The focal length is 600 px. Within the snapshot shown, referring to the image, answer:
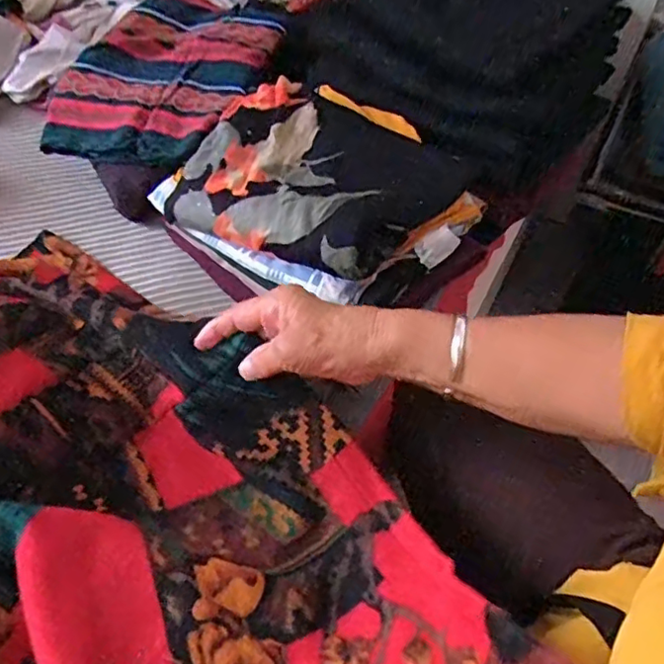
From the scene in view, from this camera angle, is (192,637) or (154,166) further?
(154,166)

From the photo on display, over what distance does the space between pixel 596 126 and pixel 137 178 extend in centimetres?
51.9

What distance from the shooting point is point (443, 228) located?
524 mm

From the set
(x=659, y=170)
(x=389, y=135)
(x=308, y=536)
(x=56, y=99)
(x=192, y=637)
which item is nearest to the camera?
(x=192, y=637)

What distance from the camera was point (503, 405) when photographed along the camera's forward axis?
1.322 feet

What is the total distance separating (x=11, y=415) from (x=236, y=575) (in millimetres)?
197

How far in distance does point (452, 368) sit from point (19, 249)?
473 millimetres

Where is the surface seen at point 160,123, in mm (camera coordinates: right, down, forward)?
(-174, -212, 614)

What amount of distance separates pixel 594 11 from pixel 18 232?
2.071ft

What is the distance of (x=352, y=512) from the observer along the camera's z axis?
0.447 m

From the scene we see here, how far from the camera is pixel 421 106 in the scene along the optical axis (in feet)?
2.629

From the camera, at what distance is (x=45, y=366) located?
1.557 ft

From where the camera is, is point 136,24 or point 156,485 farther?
point 136,24

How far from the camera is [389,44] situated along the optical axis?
78.7 centimetres

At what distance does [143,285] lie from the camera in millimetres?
607

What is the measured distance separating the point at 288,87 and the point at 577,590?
0.482 metres

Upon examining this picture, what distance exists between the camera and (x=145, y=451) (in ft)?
1.558

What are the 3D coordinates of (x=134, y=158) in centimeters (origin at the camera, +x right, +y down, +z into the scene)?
(-19.9, -17.5, 60.9)

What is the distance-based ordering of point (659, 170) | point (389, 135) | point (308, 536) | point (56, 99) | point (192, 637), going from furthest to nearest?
point (659, 170) > point (56, 99) > point (389, 135) > point (308, 536) > point (192, 637)

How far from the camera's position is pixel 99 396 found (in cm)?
48.2

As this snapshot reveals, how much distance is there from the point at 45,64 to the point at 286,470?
2.027 ft

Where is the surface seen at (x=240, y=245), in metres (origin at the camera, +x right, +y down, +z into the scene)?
(-0.079, -0.075, 0.522)

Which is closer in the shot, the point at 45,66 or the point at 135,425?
the point at 135,425
